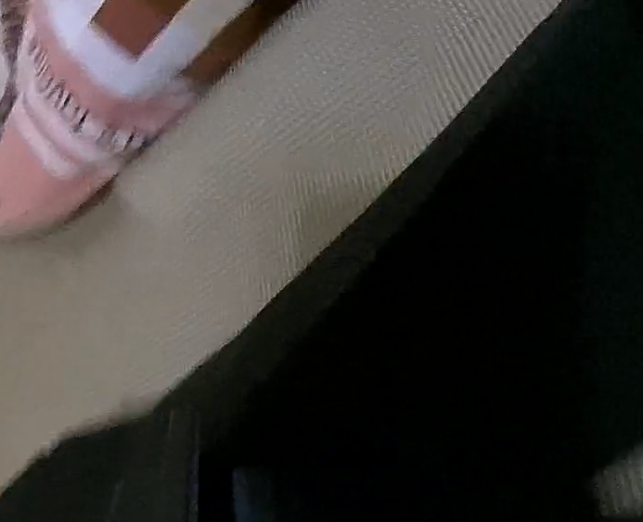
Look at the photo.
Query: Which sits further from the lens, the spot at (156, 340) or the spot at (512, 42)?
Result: The spot at (156, 340)
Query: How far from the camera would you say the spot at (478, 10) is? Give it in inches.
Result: ~7.7 inches
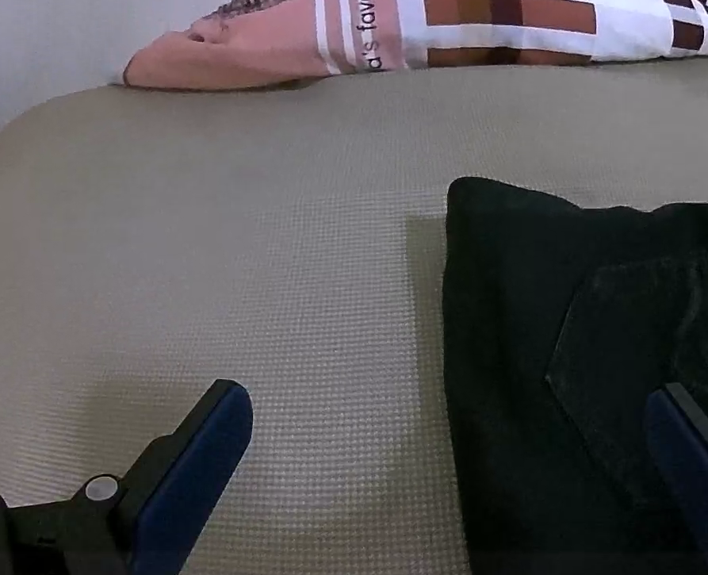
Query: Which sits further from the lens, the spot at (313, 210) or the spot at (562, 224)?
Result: The spot at (313, 210)
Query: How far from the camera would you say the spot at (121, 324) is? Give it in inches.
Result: ~10.9 inches
